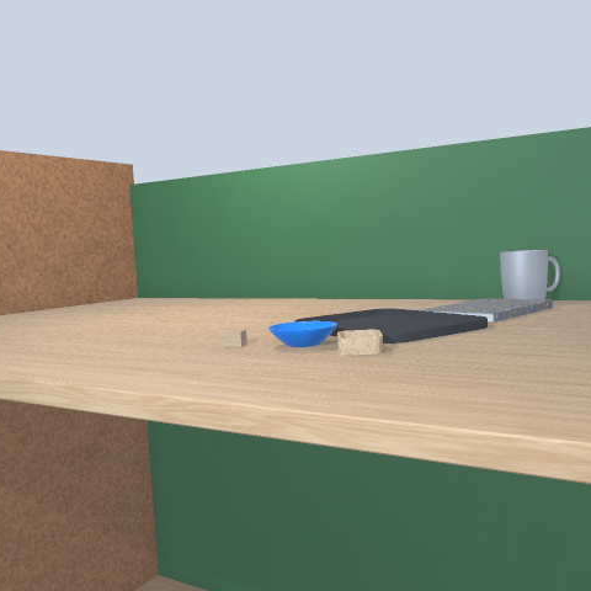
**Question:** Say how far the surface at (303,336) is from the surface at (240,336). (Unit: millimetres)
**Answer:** 110mm

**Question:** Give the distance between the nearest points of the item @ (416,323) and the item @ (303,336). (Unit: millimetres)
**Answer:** 28mm

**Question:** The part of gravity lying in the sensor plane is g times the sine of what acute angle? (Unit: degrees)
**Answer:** 85°

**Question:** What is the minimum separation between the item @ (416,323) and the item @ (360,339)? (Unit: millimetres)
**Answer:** 16mm

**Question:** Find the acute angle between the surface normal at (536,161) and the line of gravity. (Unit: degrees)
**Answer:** 90°

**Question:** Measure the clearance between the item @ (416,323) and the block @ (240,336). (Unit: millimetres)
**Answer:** 129mm

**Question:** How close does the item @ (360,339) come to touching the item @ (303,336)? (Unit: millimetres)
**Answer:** 17mm

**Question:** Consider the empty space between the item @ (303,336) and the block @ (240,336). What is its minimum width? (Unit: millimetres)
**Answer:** 44mm

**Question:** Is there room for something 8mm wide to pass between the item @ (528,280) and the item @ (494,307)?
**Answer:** yes

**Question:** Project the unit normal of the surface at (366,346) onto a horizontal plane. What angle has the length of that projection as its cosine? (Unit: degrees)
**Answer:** 0°

